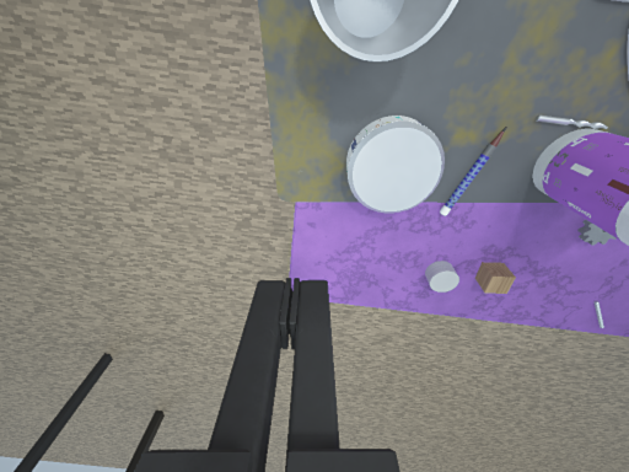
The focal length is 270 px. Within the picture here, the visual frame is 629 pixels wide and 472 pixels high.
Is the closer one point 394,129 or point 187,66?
point 394,129

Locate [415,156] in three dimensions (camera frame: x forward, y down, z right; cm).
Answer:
(23.1, -6.8, 8.7)

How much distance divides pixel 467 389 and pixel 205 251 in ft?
7.00

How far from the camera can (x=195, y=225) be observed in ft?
4.45

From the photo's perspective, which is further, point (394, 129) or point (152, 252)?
point (152, 252)

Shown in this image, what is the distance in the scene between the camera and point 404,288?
36.1 cm

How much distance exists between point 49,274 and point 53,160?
794 millimetres

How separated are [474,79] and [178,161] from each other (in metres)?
1.21

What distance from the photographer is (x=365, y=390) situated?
212.4 centimetres

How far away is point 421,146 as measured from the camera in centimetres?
22.7

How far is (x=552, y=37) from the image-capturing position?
0.21 metres

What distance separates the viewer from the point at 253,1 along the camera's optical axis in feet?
2.87

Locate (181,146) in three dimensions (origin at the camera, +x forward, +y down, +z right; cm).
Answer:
(114.4, -37.7, -56.5)

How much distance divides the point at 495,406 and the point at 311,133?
280.6cm

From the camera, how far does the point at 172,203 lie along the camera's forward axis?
1.29 metres

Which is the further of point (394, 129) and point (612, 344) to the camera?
point (612, 344)

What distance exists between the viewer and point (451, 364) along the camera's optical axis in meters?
1.89
